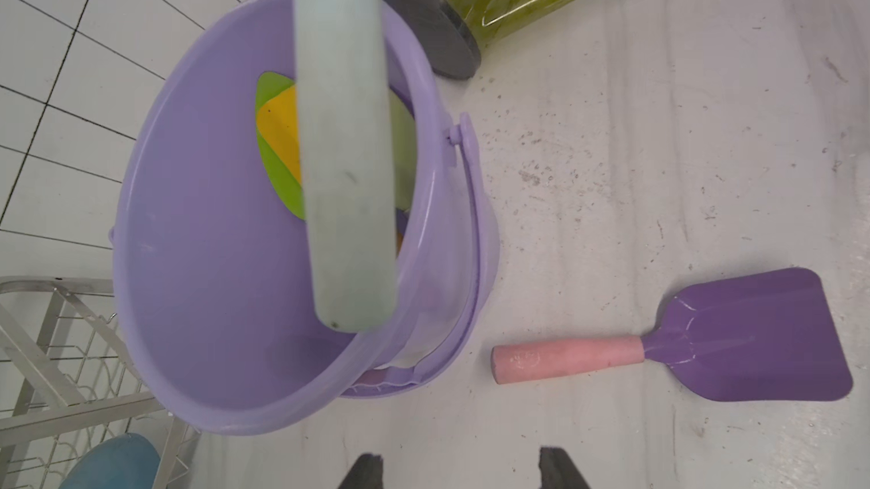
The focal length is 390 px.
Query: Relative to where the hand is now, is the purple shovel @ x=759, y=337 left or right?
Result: right
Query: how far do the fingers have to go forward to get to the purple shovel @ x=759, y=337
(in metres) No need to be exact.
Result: approx. 0.12 metres
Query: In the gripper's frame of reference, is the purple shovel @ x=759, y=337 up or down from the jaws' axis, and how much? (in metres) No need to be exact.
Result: 0.06 metres down
